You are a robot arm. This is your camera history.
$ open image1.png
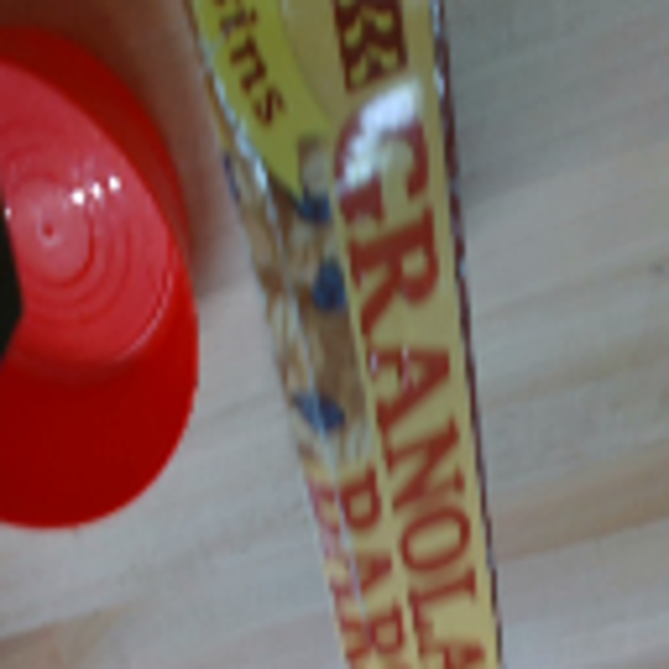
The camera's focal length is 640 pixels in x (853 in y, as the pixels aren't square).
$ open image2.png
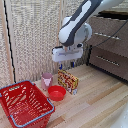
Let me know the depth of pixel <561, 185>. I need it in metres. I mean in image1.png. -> Close to 0.231 meters.
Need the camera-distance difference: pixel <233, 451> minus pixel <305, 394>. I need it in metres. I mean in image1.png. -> By about 0.162 meters.
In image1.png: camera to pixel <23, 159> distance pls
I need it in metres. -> It's about 0.217 meters away.
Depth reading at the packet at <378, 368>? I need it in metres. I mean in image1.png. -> About 0.105 meters from the camera.
